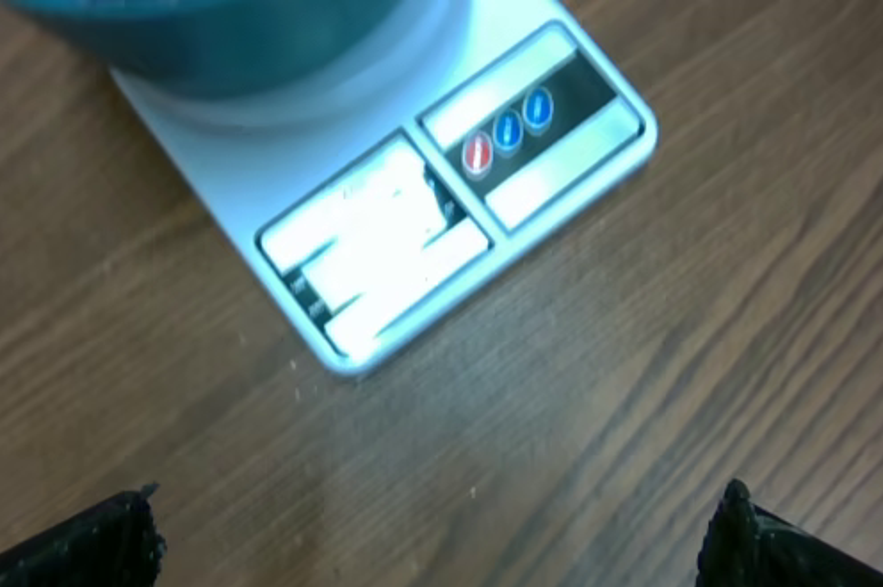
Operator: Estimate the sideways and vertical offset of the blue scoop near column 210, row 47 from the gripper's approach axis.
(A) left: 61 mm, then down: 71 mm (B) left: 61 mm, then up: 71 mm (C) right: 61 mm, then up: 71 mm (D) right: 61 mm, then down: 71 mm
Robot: B
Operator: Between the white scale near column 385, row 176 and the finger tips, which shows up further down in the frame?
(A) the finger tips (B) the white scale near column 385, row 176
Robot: A
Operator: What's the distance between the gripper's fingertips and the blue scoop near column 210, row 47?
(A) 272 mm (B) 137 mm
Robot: B
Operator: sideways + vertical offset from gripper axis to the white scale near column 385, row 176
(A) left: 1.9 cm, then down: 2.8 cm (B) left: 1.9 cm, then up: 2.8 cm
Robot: B
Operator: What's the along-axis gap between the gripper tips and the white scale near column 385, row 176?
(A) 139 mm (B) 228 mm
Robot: A
